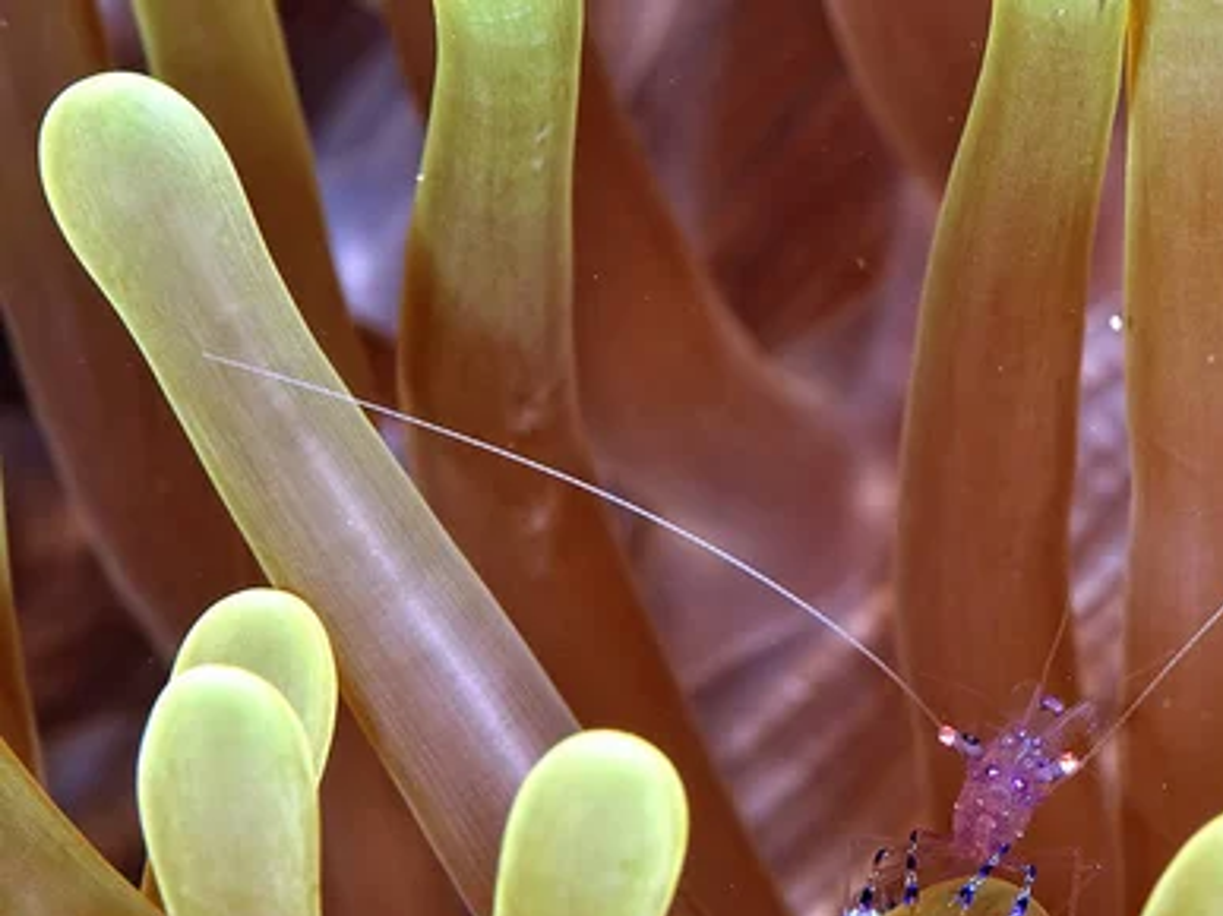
Operator: What's the range from the camera to the translucent pink shrimp seen at x=984, y=822?
(A) 0.189 m (B) 0.106 m (C) 0.059 m (D) 0.033 m
Robot: (B)
